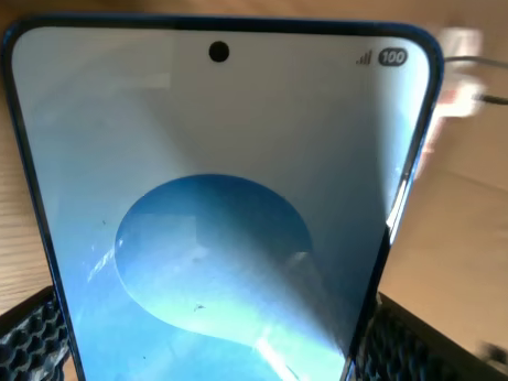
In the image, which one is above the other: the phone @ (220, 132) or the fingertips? The phone @ (220, 132) appears above the fingertips in the image.
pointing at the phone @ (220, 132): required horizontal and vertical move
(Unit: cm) Just 0.2 cm to the right and 5.1 cm up.
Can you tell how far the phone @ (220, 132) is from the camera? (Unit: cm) The phone @ (220, 132) sits about 6.9 cm away.
